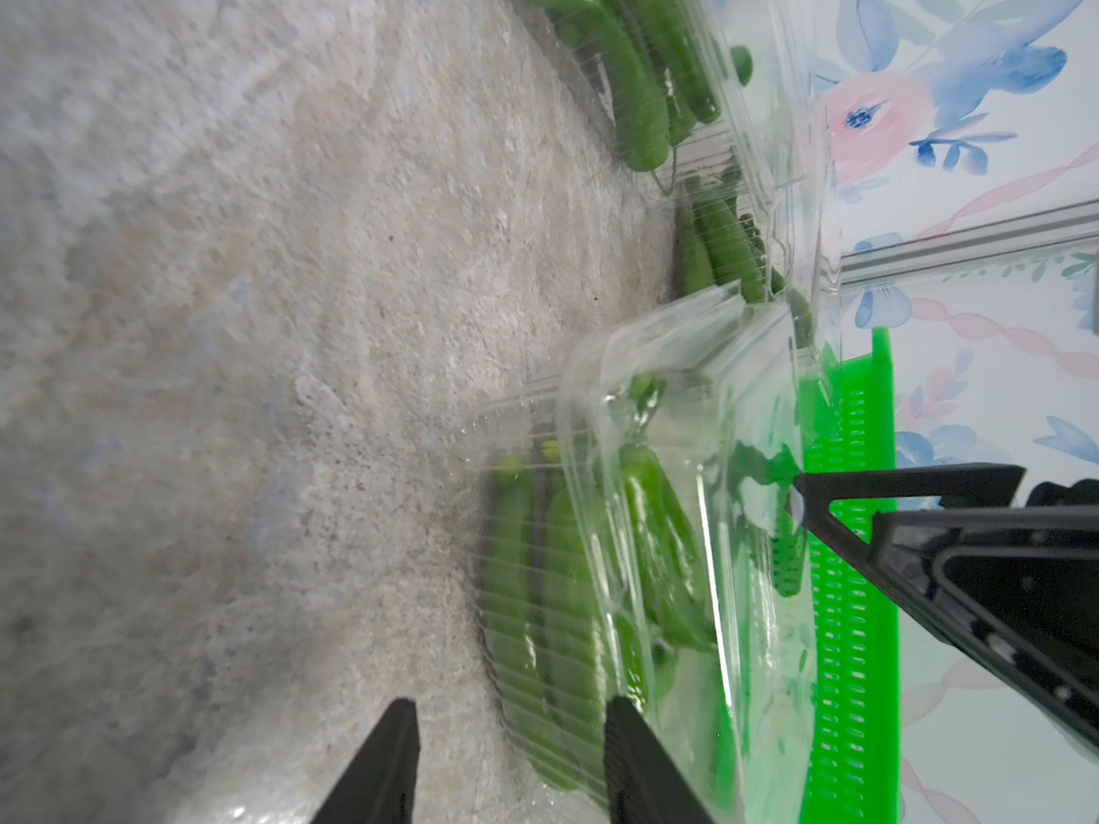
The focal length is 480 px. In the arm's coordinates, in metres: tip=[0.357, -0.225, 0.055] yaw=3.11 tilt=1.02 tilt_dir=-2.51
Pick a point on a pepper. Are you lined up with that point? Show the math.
Pepper: pixel (511, 623)
Spot straight below the gripper: (386, 668)
Offset right in the picture ~ 0.033 m
Offset up in the picture ~ 0.006 m
Picture right, in the arm's axes = (cos(yaw), sin(yaw)) = (cos(3.11), sin(3.11)) = (-1.000, 0.032)
Picture up, in the arm's axes = (-sin(yaw), cos(yaw)) = (-0.032, -1.000)
Move = offset right * picture right + offset up * picture up = 0.033 * (-1.000, 0.032) + 0.006 * (-0.032, -1.000) = (-0.033, -0.005) m
Goal = tip + move = (0.357, -0.225) + (-0.033, -0.005) = (0.324, -0.230) m
Distance to move = sqrt((-0.033)**2 + (-0.005)**2) = 0.033 m
Lined up (within 0.02 m)? 0.033 >= 0.02, so no
